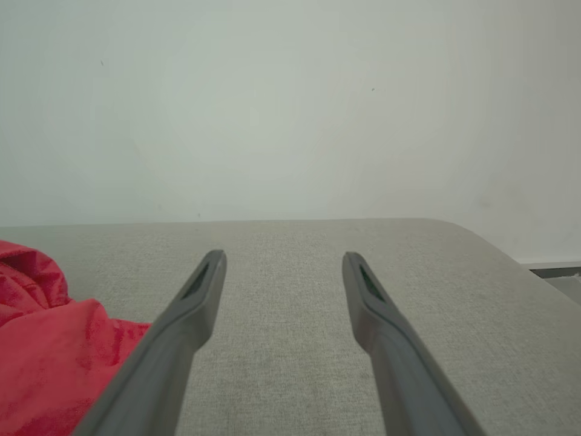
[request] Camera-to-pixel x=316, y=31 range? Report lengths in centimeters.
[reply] 56.1
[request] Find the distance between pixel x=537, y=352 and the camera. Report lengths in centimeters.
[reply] 23.4
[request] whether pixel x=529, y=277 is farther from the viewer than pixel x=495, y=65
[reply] no
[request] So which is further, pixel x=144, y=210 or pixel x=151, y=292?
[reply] pixel x=144, y=210
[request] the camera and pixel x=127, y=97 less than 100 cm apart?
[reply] yes
